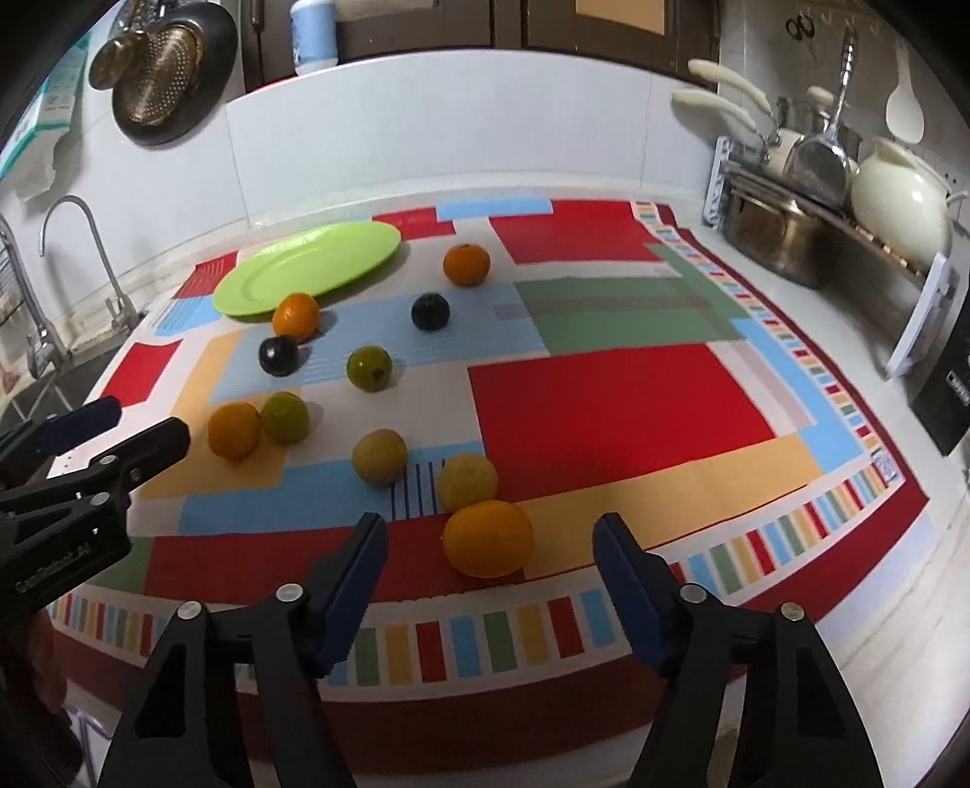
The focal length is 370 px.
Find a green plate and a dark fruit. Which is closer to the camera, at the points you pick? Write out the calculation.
Green plate: at (314, 261), depth ~ 36.3 cm
Dark fruit: at (429, 313), depth ~ 25.3 cm
Depths: 25.3 < 36.3
Answer: dark fruit
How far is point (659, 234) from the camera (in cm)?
42.7
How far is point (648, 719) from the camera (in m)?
0.098
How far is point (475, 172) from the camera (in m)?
0.428
